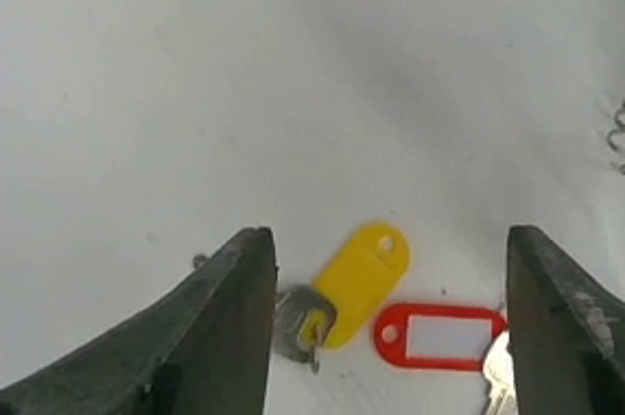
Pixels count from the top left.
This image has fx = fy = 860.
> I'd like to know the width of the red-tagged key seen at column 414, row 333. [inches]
Somewhere near 0.8 inches.
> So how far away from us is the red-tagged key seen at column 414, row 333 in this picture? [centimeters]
About 29.3 centimeters.
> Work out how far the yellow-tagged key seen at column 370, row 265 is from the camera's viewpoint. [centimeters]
That's 29.6 centimeters.
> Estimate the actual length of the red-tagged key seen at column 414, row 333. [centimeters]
Roughly 4.1 centimeters.
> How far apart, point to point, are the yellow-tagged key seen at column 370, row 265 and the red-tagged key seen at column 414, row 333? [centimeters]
That's roughly 2.8 centimeters.
